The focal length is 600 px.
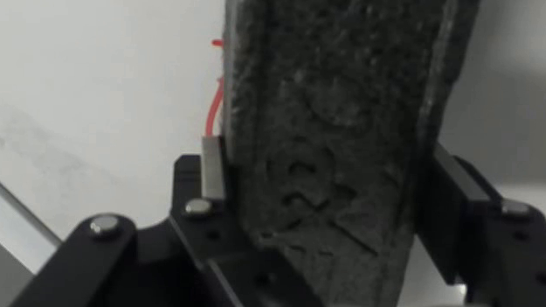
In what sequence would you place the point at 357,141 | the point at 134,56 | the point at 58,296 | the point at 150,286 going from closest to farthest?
the point at 58,296 < the point at 150,286 < the point at 357,141 < the point at 134,56

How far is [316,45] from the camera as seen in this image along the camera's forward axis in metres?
0.13

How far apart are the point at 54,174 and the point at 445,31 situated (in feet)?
0.50

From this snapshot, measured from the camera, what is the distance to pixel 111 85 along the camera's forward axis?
0.19 meters

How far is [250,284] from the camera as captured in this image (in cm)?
9.8

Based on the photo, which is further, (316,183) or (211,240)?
(316,183)

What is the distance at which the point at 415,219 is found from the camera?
6.28 inches

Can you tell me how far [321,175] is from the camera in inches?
5.91

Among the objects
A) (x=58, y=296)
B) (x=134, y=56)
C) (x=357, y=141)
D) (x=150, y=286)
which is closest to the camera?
(x=58, y=296)

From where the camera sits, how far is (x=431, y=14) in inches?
5.14

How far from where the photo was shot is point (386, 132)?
0.14 metres

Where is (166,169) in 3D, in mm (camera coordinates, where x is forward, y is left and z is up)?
(212, 38, -6)

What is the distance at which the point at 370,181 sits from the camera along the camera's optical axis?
15.2 centimetres

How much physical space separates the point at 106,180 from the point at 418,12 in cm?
13.5

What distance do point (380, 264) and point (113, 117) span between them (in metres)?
0.10

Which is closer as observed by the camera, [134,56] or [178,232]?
[178,232]

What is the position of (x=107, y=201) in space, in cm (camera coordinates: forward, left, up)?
(22.6, 6.3, -1.9)

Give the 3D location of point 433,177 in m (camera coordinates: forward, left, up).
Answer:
(0.152, -0.038, -0.006)

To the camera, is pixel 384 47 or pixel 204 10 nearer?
pixel 384 47

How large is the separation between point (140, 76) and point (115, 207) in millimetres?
63

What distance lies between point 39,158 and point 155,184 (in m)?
0.04

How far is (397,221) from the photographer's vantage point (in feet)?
0.52
